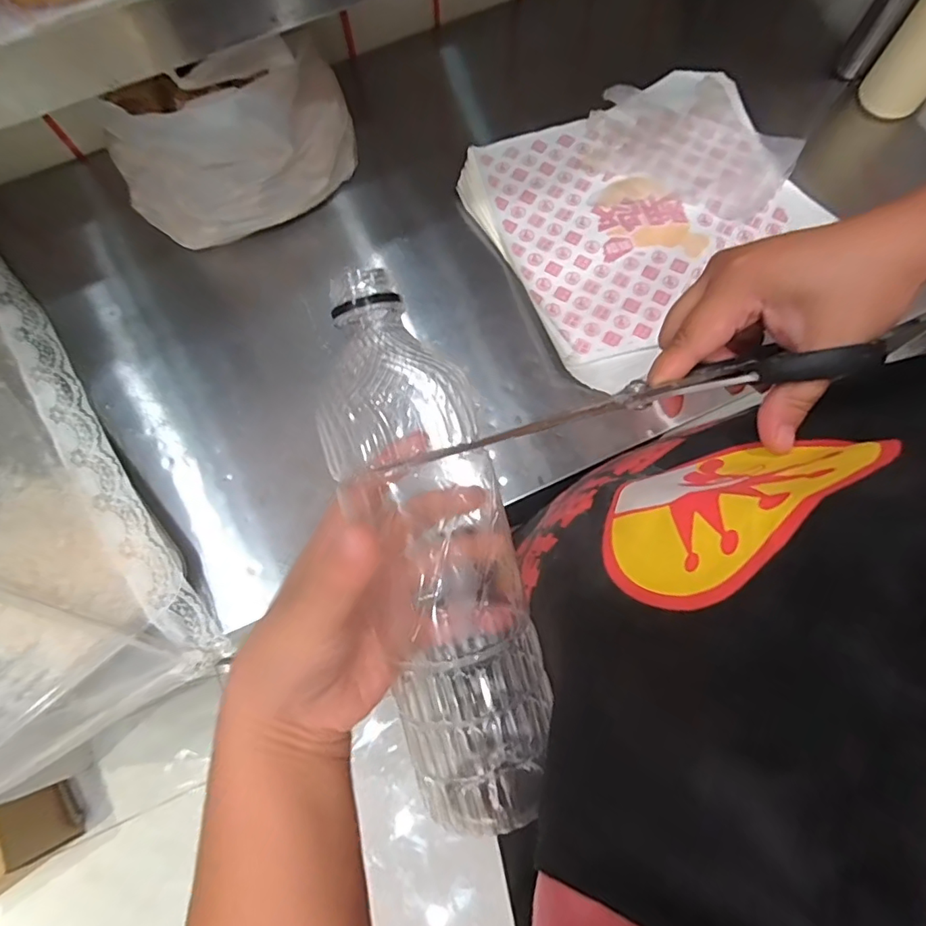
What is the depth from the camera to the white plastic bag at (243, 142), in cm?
51.2
